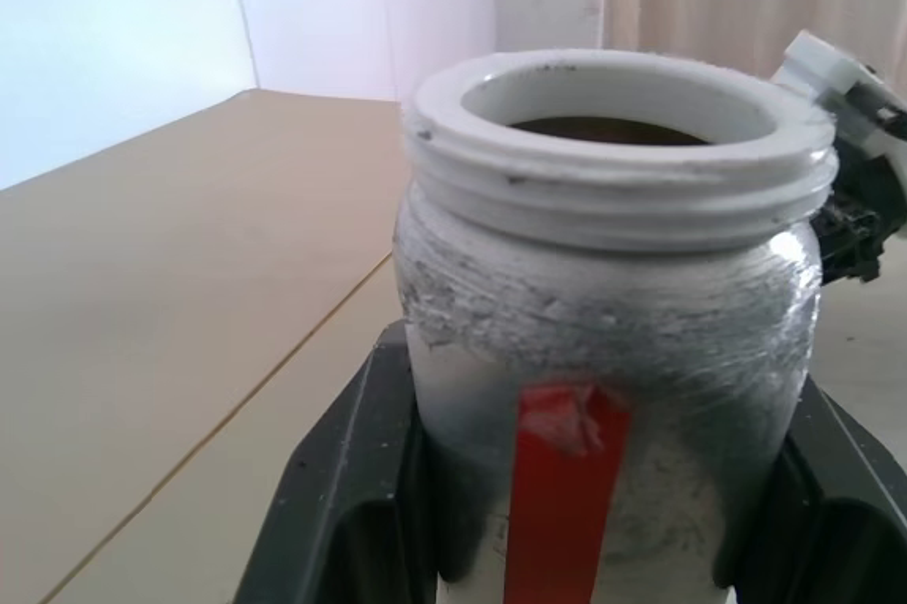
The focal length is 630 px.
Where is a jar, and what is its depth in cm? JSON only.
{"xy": [609, 274], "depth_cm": 5.2}
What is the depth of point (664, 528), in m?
0.06
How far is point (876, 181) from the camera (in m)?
0.26
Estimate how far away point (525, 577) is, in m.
0.06
